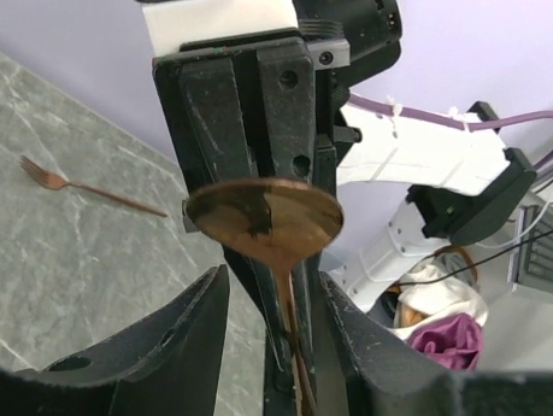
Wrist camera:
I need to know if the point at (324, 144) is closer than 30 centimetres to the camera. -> yes
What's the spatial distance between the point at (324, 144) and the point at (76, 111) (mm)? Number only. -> 622
